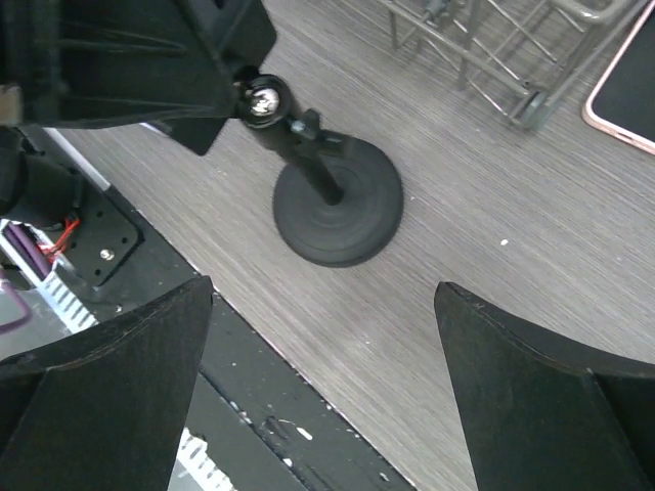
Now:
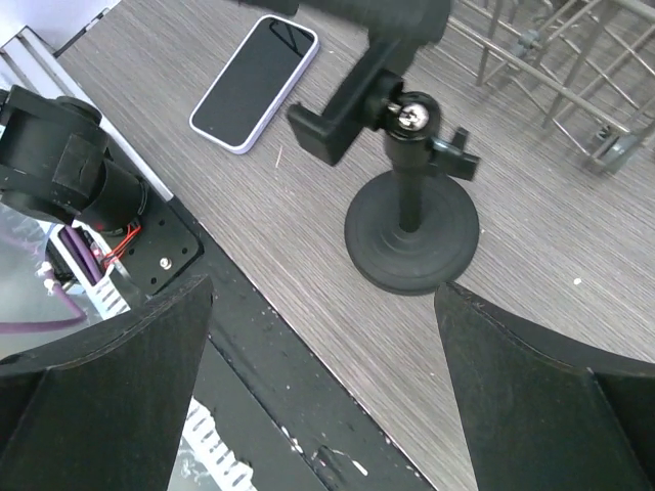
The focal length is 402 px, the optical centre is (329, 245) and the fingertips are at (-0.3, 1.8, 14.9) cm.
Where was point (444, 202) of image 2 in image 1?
[366, 172]
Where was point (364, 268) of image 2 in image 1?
[294, 245]
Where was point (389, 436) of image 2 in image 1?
[330, 403]
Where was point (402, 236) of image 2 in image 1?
[327, 210]
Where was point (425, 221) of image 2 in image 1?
[347, 193]
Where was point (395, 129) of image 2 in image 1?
[247, 116]
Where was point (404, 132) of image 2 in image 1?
[255, 118]
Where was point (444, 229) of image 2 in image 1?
[367, 200]
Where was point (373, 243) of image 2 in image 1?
[300, 220]
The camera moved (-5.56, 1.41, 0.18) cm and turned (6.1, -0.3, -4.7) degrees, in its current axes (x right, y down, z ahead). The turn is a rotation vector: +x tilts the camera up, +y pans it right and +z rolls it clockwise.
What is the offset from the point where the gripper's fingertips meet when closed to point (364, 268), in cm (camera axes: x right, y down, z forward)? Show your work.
Match in image 1: (294, 245)
Lens distortion: small
Without the rotation = (294, 245) rotated by (-6.1, 0.3, 4.7) degrees = (294, 285)
Disparity in x = 294 − 364 = -70 px
Pixels from centre = 294 − 329 = -35 px
Depth = (focal length × move right − pixels from centre × move ahead) ÷ disparity = (402 × (-5.56) − (-35) × 0.18) ÷ (-70) = (-2235.12 − (-6.3)) ÷ (-70) = -2228.82 ÷ (-70) = 31.8 cm
Right of the camera = (x − centre x) × depth ÷ focal length = (364 − 329) × 31.8 ÷ 402 = 2.8 cm
Down from the camera = (y − centre y) × depth ÷ focal length = (268 − 245) × 31.8 ÷ 402 = 1.8 cm
Offset = (right, down, depth) − fingertips = (2.8, 1.8, 31.8) − (-0.3, 1.8, 14.9) = (3.1, 0.0, 16.9) cm
Between the fingers? no
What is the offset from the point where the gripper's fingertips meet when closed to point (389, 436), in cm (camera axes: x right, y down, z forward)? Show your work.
Match in image 1: (330, 403)
Lens distortion: small
Without the rotation = (330, 403) rotated by (-6.1, 0.3, 4.7) degrees = (317, 454)
Disparity in x = 317 − 389 = -72 px
Pixels from centre = 317 − 329 = -12 px
Depth = (focal length × move right − pixels from centre × move ahead) ÷ disparity = (402 × (-5.56) − (-12) × 0.18) ÷ (-72) = (-2235.12 − (-2.16)) ÷ (-72) = -2232.96 ÷ (-72) = 31.0 cm
Right of the camera = (x − centre x) × depth ÷ focal length = (389 − 329) × 31.0 ÷ 402 = 4.6 cm
Down from the camera = (y − centre y) × depth ÷ focal length = (436 − 245) × 31.0 ÷ 402 = 14.7 cm
Offset = (right, down, depth) − fingertips = (4.6, 14.7, 31.0) − (-0.3, 1.8, 14.9) = (4.9, 12.9, 16.1) cm
Between the fingers? no
